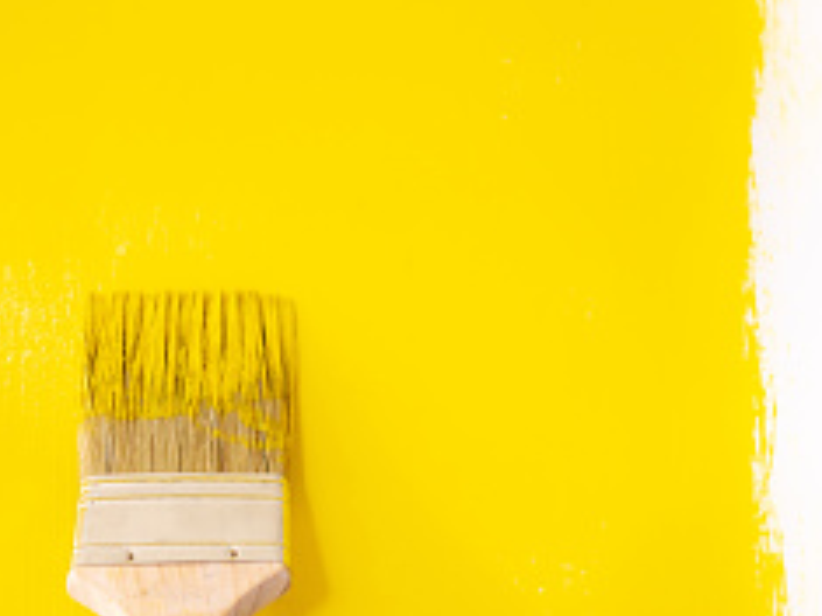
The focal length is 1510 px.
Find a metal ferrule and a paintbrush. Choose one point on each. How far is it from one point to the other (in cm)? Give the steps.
Metal ferrule: pixel (183, 519), depth ≈ 49.9 cm
Paintbrush: pixel (180, 600), depth ≈ 49.4 cm
Offset in the image plane ≈ 2.6 cm
Depth offset = 49.9 − 49.4 = 0.5 cm
Straight-line distance = √(offset in the image plane² + depth offset²) = √(2.6² + 0.5²) = 2.6 cm
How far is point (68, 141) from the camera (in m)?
0.55
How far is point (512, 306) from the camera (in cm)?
54.4
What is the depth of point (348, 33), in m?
0.55
